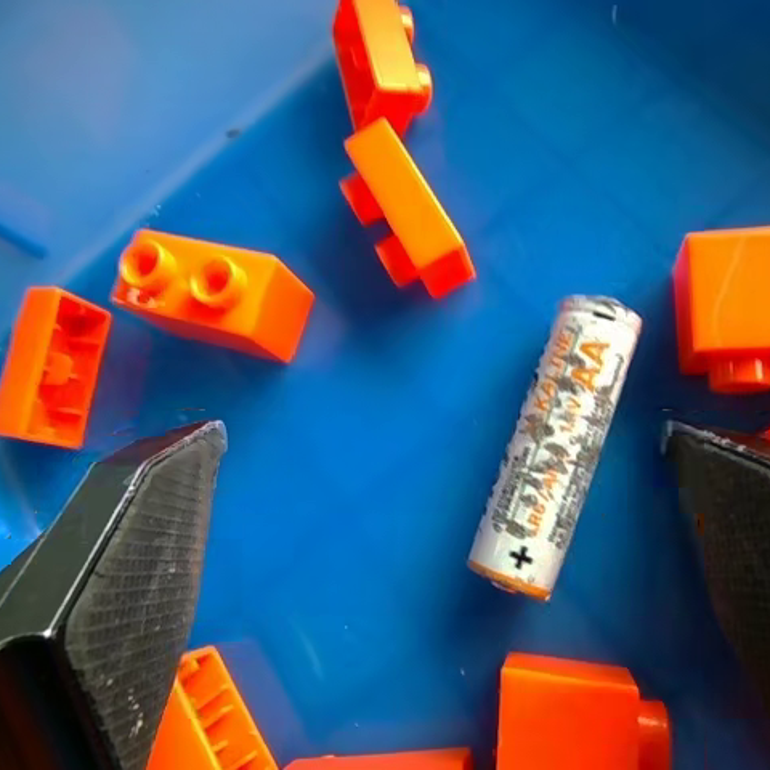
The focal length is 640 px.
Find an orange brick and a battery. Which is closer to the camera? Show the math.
Orange brick: pixel (233, 297), depth ≈ 11.7 cm
Battery: pixel (522, 538), depth ≈ 9.7 cm
Comparison: 9.7 < 11.7
Answer: battery
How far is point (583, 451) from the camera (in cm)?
10.0
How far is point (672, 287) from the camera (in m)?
0.12
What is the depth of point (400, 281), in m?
0.12
